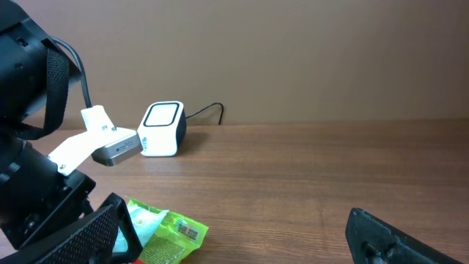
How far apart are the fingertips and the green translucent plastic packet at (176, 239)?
That's about 221 mm.
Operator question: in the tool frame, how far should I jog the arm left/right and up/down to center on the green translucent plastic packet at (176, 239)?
You'd move 67 mm to the left and 164 mm down.
